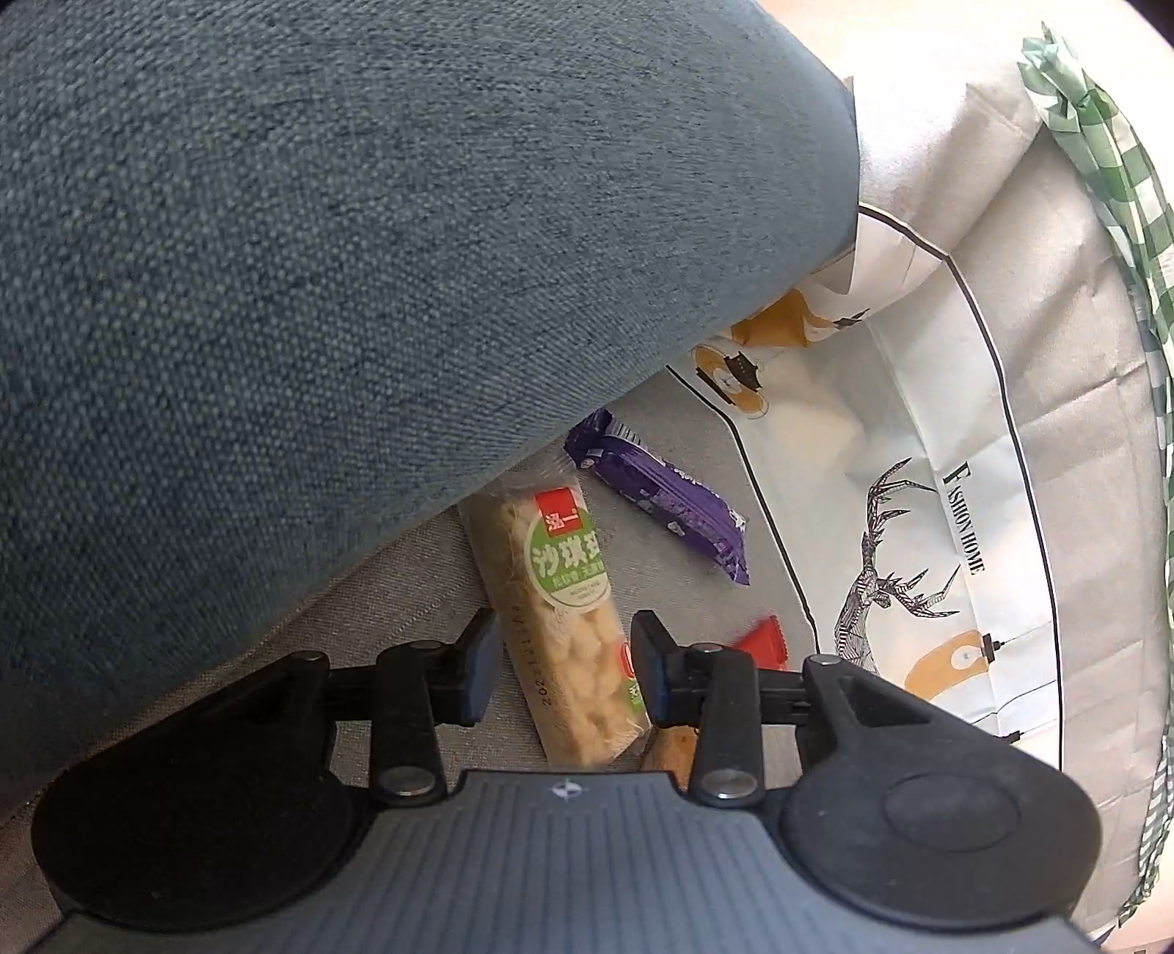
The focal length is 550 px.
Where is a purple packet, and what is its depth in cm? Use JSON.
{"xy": [660, 495], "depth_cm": 25.1}
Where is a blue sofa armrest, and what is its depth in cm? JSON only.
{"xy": [366, 257], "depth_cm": 4.6}
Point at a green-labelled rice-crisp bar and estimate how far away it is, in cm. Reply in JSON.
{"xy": [569, 624], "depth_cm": 19.3}
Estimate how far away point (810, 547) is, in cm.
36.3
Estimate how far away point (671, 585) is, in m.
0.268
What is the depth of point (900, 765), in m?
0.057
